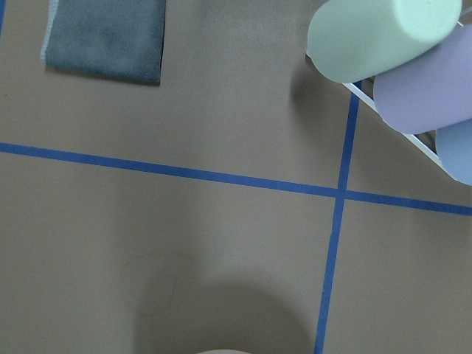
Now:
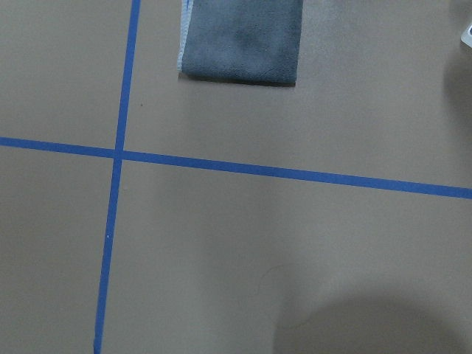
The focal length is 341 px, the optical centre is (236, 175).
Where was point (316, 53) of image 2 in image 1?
[179, 56]
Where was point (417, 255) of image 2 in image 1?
[265, 244]
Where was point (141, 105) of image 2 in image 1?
[5, 95]
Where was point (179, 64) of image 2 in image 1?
[43, 56]
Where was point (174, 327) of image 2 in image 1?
[36, 318]
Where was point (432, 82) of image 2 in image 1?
[280, 89]
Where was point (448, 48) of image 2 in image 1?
[295, 60]
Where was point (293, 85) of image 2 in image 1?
[156, 84]
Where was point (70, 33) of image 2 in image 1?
out of view
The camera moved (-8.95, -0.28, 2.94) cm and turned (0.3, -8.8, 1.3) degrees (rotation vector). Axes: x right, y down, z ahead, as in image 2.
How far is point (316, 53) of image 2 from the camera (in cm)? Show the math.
In image 1: (179, 56)
Lens distortion: small
Without the rotation = (179, 56) rotated by (-0.3, 8.8, -1.3) degrees = (229, 60)
Shift in x = 229 - 316 = -87 px
Pixels from centre = 229 - 236 = -7 px
Depth = (focal length * move right - pixels from centre * move ahead) / shift = (341 * (-8.95) - (-7) * 2.94) / (-87) = (-3051.95 - (-20.58)) / (-87) = -3031.37 / (-87) = 34.8 cm
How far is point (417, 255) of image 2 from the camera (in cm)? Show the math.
In image 1: (265, 244)
Lens distortion: small
Without the rotation = (265, 244) rotated by (-0.3, 8.8, -1.3) degrees = (321, 246)
Shift in x = 321 - 417 = -96 px
Pixels from centre = 321 - 236 = 85 px
Depth = (focal length * move right - pixels from centre * move ahead) / shift = (341 * (-8.95) - 85 * 2.94) / (-96) = (-3051.95 - 249.9) / (-96) = -3301.85 / (-96) = 34.4 cm
